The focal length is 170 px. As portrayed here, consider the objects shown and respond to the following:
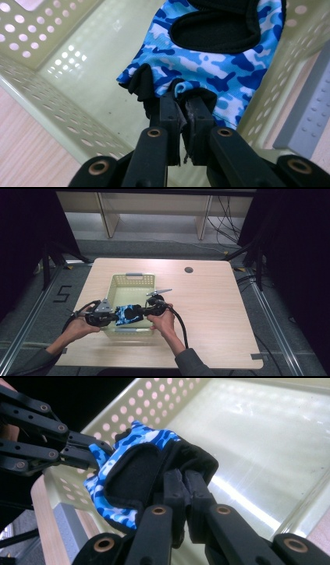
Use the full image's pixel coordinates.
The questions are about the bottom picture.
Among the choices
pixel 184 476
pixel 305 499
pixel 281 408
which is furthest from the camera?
pixel 281 408

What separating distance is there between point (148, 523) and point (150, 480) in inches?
1.69

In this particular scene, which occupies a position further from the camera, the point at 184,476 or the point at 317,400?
the point at 317,400

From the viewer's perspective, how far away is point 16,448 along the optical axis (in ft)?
0.440

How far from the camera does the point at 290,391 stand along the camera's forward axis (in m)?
0.200

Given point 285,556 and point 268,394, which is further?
point 268,394

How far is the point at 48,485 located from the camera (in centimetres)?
17.1

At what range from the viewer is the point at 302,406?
0.608ft

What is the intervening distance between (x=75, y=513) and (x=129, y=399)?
0.459ft

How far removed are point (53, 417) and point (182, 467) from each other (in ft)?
0.435

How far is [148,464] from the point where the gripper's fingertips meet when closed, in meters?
0.023

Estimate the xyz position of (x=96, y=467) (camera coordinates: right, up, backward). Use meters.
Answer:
(-0.064, 0.005, -0.159)

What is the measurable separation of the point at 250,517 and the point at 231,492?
3.0 cm

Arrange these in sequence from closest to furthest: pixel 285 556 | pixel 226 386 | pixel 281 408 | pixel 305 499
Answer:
pixel 285 556 → pixel 305 499 → pixel 281 408 → pixel 226 386

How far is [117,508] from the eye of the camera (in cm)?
10.4

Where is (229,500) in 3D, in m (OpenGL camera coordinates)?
(0.066, -0.029, -0.172)

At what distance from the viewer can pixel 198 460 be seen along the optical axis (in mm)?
109

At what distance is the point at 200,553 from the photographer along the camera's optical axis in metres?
0.158

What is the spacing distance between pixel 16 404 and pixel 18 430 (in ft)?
0.109

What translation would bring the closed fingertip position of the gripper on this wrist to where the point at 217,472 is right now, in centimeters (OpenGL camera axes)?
(5.1, 0.8, -7.9)

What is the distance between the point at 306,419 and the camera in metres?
0.177

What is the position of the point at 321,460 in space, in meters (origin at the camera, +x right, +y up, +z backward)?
(0.145, 0.011, -0.154)

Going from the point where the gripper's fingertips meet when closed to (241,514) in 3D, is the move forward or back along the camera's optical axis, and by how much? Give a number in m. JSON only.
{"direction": "forward", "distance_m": 0.049}

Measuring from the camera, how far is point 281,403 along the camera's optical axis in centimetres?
19.7

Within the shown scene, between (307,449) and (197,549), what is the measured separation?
14.5cm

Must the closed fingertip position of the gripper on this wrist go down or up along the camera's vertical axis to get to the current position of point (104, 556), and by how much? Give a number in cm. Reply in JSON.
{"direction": "down", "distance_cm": 1.8}

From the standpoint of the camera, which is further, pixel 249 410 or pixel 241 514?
pixel 249 410
